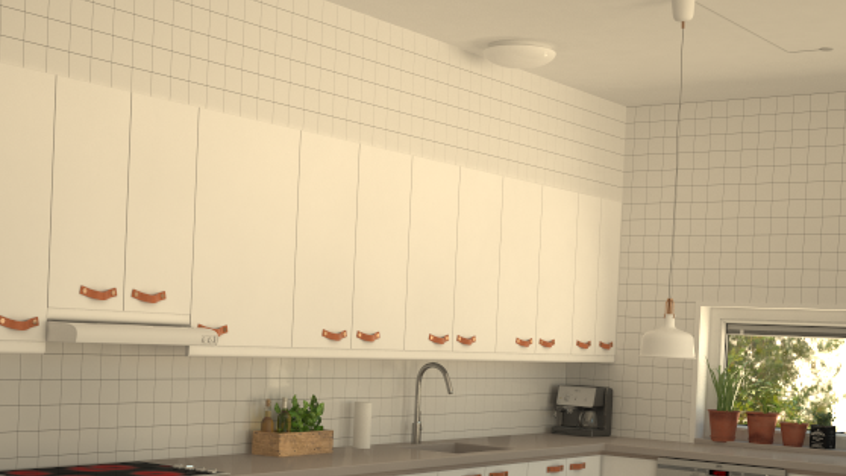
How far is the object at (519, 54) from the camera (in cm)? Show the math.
Opposite edges: (483, 49), (554, 58)
Actual size ~ 34.7 cm
Size in the image = sqrt((554 - 483)**2 + (58 - 49)**2) = 72 px
Focal length ~ 1340 px
Distance from the camera = focal length * actual size / size in the image = 1340 * 34.7 / 72 = 645.8 cm
